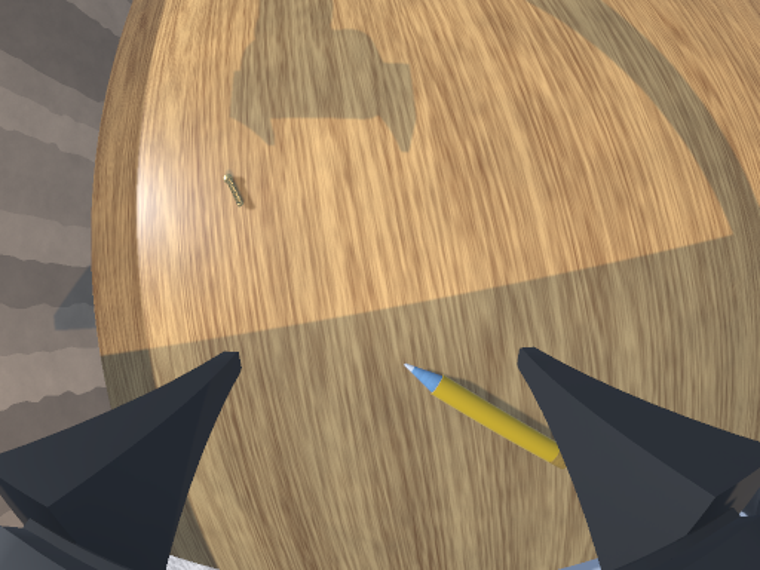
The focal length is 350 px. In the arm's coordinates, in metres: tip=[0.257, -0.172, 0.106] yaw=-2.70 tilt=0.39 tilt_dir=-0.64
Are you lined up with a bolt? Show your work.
Bolt: pixel (233, 190)
Where the gripper would land: (416, 326)
Error right in the picture ≈ -0.142 m
Error up in the picture ≈ 0.107 m
Picture right, in the arm's axes = (cos(yaw), sin(yaw)) = (cos(-2.70), sin(-2.70)) = (-0.904, -0.427)
Picture up, in the arm's axes = (-sin(yaw), cos(yaw)) = (0.427, -0.904)
Move = error right * picture right + error up * picture up = -0.142 * (-0.904, -0.427) + 0.107 * (0.427, -0.904) = (0.174, -0.036) m
New position = tip + move = (0.257, -0.172) + (0.174, -0.036) = (0.431, -0.208) m
Length of the move = sqrt(0.174^2 + (-0.036)^2) = 0.178 m
Lined up (within 0.02 m)? 0.178 >= 0.02, so no
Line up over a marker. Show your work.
Marker: pixel (490, 416)
Where the gripper would land: (416, 326)
Error right in the picture ≈ 0.049 m
Error up in the picture ≈ -0.058 m
Picture right, in the arm's axes = (cos(yaw), sin(yaw)) = (cos(-2.70), sin(-2.70)) = (-0.904, -0.427)
Picture up, in the arm's axes = (-sin(yaw), cos(yaw)) = (0.427, -0.904)
Move = error right * picture right + error up * picture up = 0.049 * (-0.904, -0.427) + (-0.058) * (0.427, -0.904) = (-0.069, 0.032) m
New position = tip + move = (0.257, -0.172) + (-0.069, 0.032) = (0.188, -0.140) m
Length of the move = sqrt((-0.069)^2 + 0.032^2) = 0.076 m
Lined up already (within 0.02 m)? 0.076 >= 0.02, so no
